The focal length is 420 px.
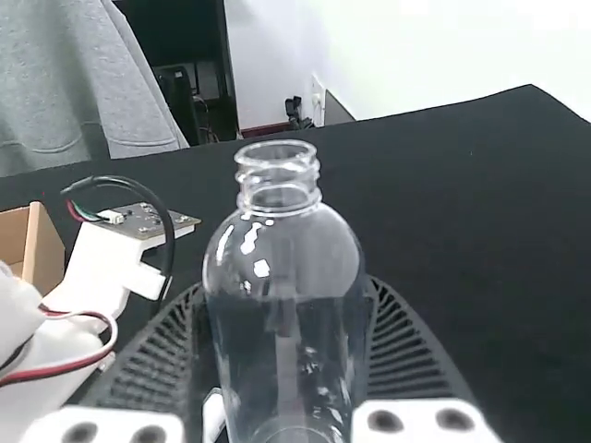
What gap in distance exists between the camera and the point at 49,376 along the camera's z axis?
0.13 m

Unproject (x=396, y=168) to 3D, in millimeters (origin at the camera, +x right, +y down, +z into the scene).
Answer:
(100, -47, 397)

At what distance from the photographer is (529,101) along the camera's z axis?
0.47m

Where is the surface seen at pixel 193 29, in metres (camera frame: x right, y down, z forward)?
(-0.274, -0.534, 1.191)

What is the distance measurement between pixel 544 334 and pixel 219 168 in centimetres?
30.4

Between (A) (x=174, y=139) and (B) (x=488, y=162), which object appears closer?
(B) (x=488, y=162)

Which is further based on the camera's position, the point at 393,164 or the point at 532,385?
the point at 393,164

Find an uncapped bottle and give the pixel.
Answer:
(276, 268)

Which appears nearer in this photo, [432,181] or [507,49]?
[432,181]

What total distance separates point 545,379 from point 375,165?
0.23 metres

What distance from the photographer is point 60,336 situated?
151 millimetres

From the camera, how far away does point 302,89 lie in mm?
1264

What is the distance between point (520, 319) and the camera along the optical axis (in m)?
0.27

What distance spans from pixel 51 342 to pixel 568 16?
1.876 ft

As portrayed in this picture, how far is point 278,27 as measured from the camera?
3.978ft

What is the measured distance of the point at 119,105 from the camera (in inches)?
22.93

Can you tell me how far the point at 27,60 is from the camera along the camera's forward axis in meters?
0.56

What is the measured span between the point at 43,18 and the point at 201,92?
29.97 inches
